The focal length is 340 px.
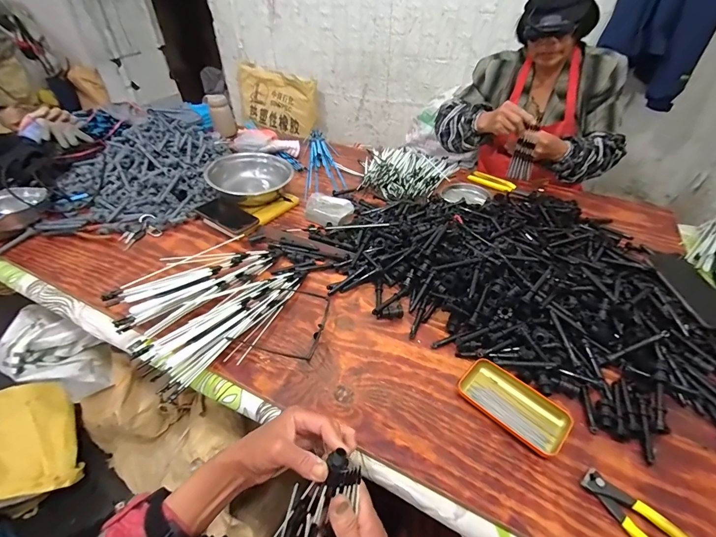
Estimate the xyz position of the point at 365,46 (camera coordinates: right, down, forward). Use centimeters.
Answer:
(3.9, -122.9, 190.3)

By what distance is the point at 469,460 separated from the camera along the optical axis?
45.1cm

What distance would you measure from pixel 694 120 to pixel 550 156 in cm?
104.1

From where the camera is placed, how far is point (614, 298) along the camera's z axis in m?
0.59

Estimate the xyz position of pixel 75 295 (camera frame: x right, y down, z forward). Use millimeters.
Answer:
(-585, 56, 712)

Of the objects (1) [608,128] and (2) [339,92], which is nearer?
(1) [608,128]

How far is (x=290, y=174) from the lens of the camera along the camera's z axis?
0.96m

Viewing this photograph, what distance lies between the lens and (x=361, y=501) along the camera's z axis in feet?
1.23

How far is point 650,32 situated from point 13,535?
9.171ft

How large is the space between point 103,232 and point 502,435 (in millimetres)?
975

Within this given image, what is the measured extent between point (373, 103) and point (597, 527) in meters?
2.10

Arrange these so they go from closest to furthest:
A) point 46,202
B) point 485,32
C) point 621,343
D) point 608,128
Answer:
point 621,343, point 46,202, point 608,128, point 485,32

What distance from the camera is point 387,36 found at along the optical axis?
1.83 metres

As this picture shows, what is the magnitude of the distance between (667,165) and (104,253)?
2.21m

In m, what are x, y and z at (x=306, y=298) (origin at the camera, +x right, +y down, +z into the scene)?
(-0.103, 0.059, 0.682)

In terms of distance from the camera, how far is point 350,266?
722 mm

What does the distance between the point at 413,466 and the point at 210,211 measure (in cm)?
81.2

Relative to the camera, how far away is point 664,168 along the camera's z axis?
159.3 centimetres

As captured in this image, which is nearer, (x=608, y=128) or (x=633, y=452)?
(x=633, y=452)

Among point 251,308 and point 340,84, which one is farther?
point 340,84

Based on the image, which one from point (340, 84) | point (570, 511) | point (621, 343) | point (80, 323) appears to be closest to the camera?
point (570, 511)

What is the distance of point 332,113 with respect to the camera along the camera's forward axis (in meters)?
2.19

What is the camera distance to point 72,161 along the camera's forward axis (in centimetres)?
104.5
